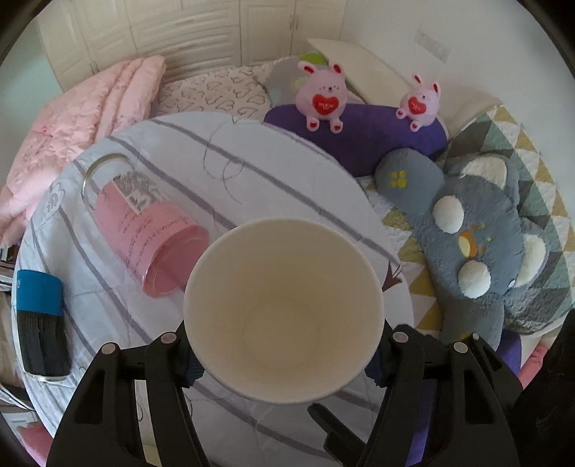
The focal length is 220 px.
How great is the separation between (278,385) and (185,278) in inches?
4.84

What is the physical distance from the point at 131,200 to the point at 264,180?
0.124m

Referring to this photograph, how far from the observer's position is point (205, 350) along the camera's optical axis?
0.218ft

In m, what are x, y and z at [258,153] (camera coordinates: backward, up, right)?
(-0.224, 0.088, -0.026)

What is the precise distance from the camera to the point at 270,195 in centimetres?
20.4

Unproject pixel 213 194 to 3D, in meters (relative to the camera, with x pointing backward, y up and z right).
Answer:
(-0.202, 0.040, -0.066)

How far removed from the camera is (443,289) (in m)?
0.470

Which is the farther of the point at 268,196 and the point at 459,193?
the point at 459,193

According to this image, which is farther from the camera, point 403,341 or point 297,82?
point 297,82

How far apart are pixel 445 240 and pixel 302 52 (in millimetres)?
1754

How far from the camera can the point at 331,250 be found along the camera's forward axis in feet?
0.282

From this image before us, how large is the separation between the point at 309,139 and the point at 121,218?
426 mm

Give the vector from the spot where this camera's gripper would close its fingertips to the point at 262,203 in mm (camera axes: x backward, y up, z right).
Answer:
(-70, 64, -19)

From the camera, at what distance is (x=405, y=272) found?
534 millimetres

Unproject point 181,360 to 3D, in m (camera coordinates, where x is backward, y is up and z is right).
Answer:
(-0.067, -0.047, -0.038)

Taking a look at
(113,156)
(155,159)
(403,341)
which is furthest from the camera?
(155,159)

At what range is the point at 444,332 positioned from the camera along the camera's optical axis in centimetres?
44.9

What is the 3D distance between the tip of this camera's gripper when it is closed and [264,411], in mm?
103

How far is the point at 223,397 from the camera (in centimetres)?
13.5

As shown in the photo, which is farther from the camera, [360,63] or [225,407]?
[360,63]

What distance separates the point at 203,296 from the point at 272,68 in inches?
45.69

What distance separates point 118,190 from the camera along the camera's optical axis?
128mm

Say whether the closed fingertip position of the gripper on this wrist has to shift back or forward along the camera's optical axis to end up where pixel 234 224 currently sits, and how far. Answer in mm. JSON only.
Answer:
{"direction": "forward", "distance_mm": 61}

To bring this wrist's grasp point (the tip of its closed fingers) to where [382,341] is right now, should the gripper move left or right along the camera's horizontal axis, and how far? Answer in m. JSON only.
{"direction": "right", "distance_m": 0.039}

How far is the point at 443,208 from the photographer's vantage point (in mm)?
444

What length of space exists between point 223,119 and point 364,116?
1.272 feet

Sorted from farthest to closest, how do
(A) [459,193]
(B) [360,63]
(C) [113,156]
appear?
1. (B) [360,63]
2. (A) [459,193]
3. (C) [113,156]
